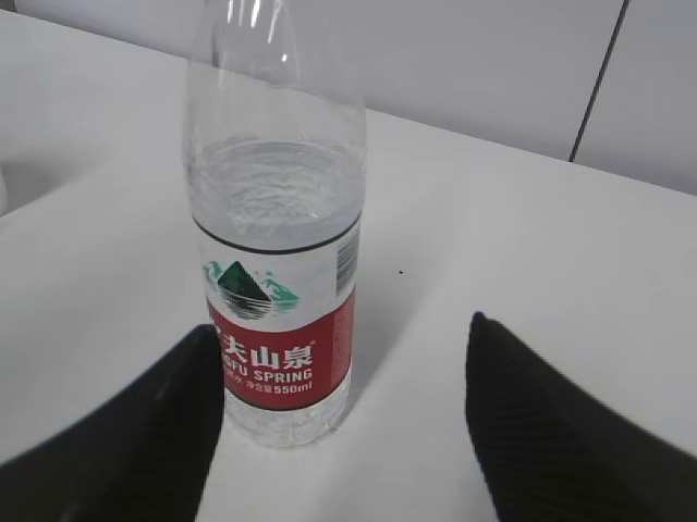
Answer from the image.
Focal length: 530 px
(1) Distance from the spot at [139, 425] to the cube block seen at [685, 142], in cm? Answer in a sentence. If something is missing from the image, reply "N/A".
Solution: N/A
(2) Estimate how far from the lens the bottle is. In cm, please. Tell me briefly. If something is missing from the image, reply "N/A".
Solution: Estimated at 17.3 cm.
